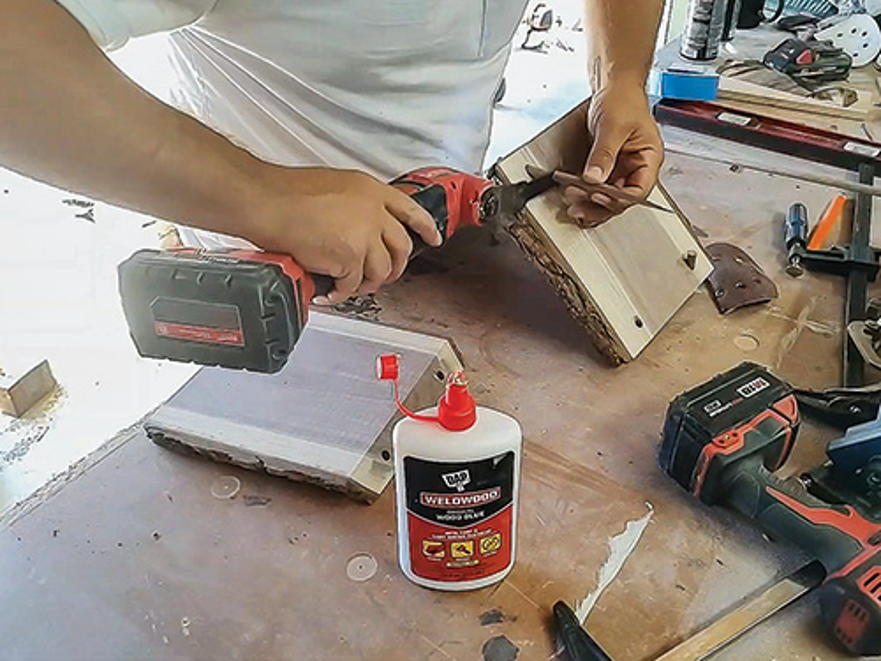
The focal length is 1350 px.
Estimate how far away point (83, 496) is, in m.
1.057
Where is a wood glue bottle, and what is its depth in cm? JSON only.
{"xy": [455, 489], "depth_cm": 93.8}
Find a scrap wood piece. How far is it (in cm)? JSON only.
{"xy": [607, 254], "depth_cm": 122.8}
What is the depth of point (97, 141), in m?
0.940
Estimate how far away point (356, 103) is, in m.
1.263
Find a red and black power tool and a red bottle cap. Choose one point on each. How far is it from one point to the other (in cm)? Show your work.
Red and black power tool: at (275, 284), depth ≈ 99.3 cm
Red bottle cap: at (448, 406), depth ≈ 94.2 cm
Gap in the image plane ≈ 15.4 cm
Depth gap = 99.3 - 94.2 = 5.1 cm
Total distance = √(gap in the image plane² + depth gap²) = √(15.4² + 5.1²) = 16.2 cm
